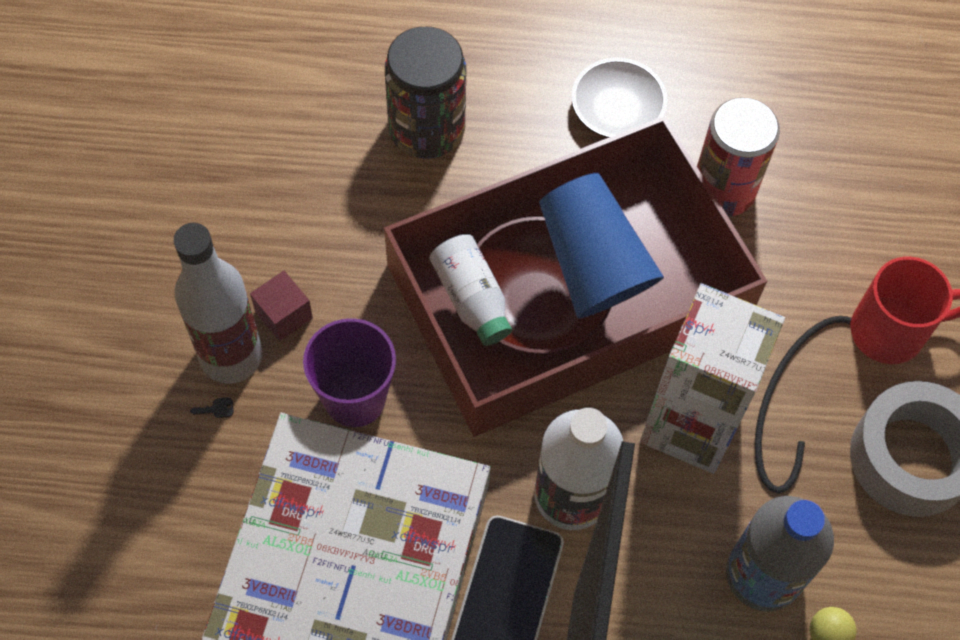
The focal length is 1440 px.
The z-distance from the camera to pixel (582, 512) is 1.26 m.
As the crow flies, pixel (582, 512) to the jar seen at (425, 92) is 0.42 m.
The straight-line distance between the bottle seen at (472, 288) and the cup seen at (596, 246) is 0.12 m.
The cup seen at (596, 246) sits 1.28 m from the camera.
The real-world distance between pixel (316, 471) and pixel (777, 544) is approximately 0.40 m.
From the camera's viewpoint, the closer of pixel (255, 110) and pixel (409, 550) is pixel (409, 550).
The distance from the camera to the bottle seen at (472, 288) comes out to 1.31 m.
